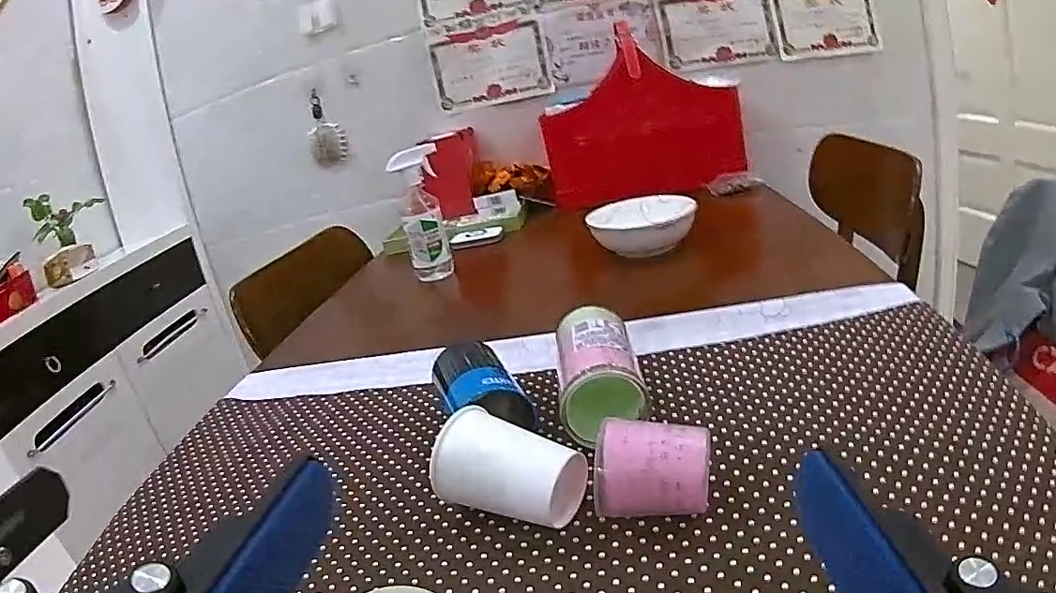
Determine whether the white paper cup at (509, 475) is down or up from the white cabinet at (82, 333) in the image.
down

The dark blue cup at (481, 384) is fixed in place; which horizontal direction should the white cabinet at (82, 333) be shifted to reach it?
right

Against the pink cup at (652, 468), is the spray bottle positioned right or left in this shot?
left

